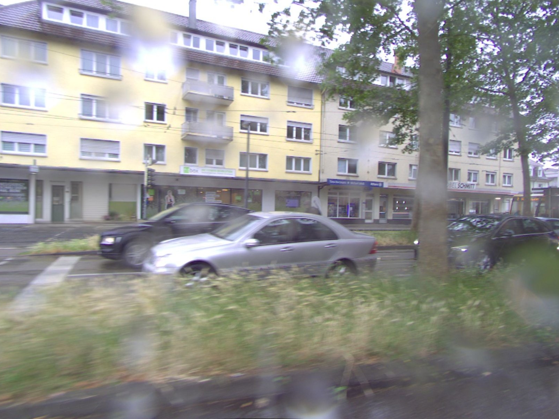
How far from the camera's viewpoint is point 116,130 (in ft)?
74.3

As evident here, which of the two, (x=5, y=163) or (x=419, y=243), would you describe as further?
(x=5, y=163)

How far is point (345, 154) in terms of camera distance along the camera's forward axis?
101 feet

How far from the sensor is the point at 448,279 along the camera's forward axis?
550 centimetres

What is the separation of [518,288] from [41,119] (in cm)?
2491

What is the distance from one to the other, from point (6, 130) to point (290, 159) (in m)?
19.4

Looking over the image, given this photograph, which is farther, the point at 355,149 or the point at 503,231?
the point at 355,149

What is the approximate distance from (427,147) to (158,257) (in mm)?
4413

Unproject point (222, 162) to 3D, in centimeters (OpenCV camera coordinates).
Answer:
(-437, -343, 2594)

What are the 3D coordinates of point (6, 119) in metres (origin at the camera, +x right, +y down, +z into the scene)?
(-16.46, -5.20, 20.01)

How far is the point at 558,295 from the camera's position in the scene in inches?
200

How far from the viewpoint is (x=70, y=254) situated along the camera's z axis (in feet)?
30.1

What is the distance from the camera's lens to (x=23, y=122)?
20372 mm

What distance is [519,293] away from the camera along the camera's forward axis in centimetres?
515

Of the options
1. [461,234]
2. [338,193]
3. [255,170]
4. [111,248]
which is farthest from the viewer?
[338,193]

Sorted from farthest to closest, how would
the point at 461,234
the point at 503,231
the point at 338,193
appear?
1. the point at 338,193
2. the point at 503,231
3. the point at 461,234

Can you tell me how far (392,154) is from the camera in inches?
1299

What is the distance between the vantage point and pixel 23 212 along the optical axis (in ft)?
67.3

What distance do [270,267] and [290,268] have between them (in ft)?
1.16

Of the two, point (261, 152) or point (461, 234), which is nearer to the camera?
point (461, 234)

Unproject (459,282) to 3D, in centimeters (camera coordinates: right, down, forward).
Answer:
(278, 109, 547)

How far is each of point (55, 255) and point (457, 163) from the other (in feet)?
123

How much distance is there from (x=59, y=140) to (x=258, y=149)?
13.7m
